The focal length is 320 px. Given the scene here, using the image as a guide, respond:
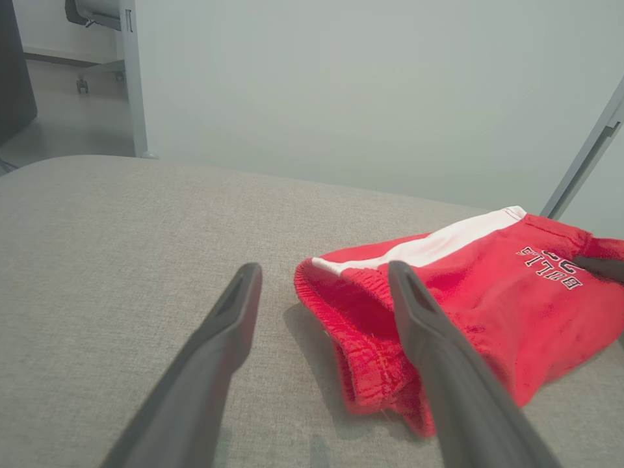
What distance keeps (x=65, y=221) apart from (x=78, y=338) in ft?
0.450

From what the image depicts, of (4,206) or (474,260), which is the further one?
(4,206)

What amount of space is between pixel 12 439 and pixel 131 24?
2.270 ft

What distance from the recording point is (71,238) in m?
0.257

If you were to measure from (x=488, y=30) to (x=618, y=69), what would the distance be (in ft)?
0.991

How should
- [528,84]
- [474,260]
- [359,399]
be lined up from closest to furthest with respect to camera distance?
[359,399]
[474,260]
[528,84]

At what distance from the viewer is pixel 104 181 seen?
34.5 cm

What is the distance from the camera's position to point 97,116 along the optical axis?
1.821 meters

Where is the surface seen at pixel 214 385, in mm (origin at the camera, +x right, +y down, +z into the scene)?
(-21, 32, 68)

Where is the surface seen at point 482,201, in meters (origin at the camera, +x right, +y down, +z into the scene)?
(0.424, -0.082, 0.766)

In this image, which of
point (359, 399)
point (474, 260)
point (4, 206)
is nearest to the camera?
point (359, 399)

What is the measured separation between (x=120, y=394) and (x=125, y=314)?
5.4 cm

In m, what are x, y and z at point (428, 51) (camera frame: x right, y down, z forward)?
(0.223, -0.348, 0.602)

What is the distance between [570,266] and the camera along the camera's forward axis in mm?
270

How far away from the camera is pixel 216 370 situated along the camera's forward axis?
7.0 centimetres

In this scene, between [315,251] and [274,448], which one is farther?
[315,251]

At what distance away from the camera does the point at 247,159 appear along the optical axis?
72.8 centimetres

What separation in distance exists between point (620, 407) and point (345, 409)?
0.631 feet

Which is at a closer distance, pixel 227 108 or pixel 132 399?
pixel 132 399

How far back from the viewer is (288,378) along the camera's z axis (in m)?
0.180

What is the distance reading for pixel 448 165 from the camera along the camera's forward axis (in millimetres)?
722

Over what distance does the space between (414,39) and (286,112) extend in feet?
0.918

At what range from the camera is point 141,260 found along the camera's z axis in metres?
0.243
